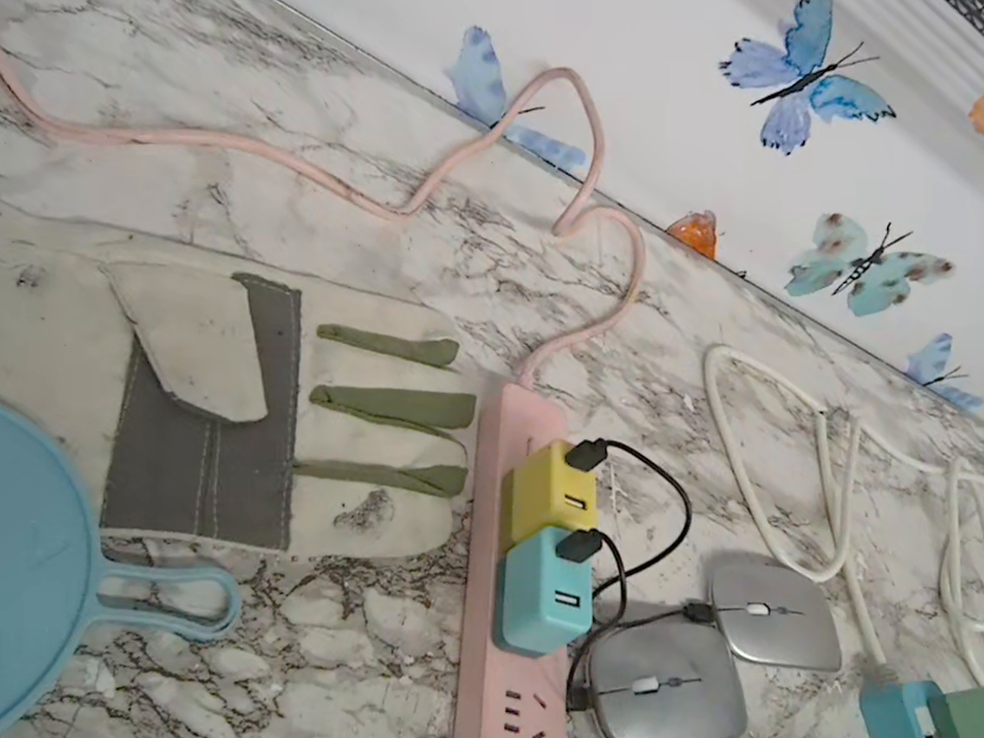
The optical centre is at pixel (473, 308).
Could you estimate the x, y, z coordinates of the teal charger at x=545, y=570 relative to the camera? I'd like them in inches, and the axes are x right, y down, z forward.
[0.9, 3.7, 13.1]
